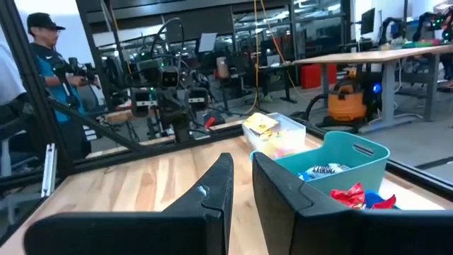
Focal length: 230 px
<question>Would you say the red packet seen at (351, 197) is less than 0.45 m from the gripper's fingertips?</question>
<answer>yes</answer>
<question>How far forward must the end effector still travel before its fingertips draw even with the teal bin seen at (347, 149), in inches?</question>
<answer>12.1 in</answer>
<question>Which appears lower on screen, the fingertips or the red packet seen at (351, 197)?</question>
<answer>the red packet seen at (351, 197)</answer>
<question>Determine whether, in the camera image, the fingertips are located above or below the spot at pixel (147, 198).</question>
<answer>above</answer>
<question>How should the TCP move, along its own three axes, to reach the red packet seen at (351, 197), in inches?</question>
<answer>right by 5.7 in, down by 5.0 in, forward by 5.5 in</answer>
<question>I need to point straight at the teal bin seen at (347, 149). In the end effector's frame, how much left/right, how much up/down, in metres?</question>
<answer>right by 0.224 m, down by 0.142 m</answer>
